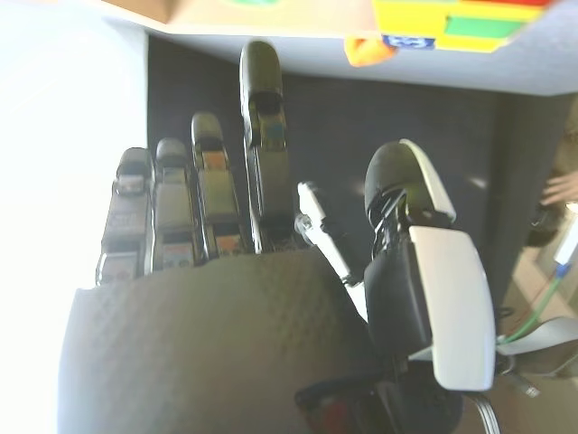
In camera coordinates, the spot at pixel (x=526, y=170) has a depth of 800 mm.
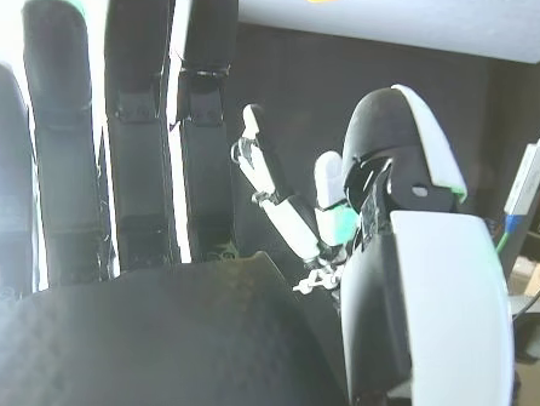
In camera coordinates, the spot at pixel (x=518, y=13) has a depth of 435 mm.
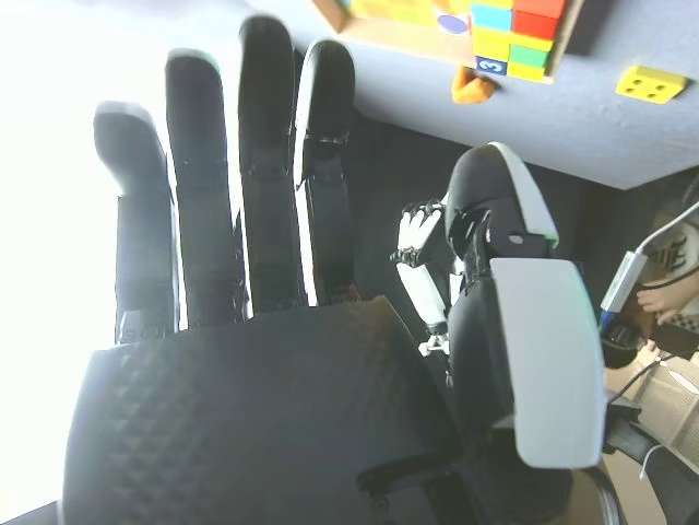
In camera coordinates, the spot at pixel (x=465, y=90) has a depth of 413 mm.
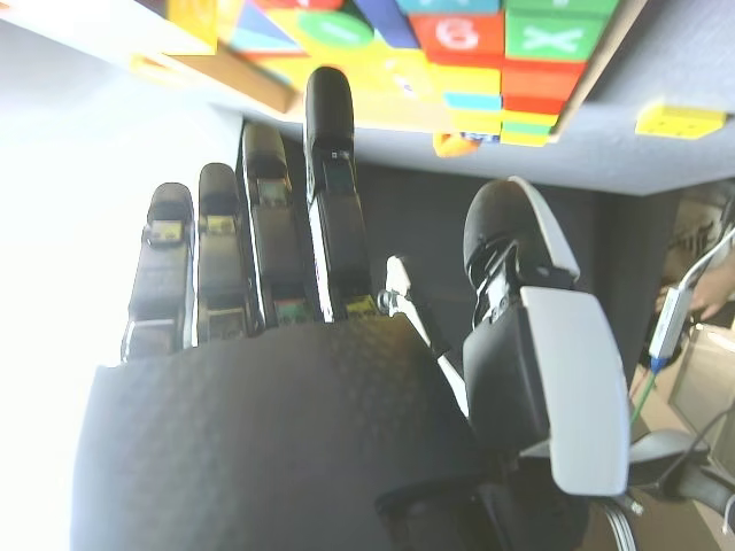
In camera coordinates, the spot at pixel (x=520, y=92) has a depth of 158 mm.
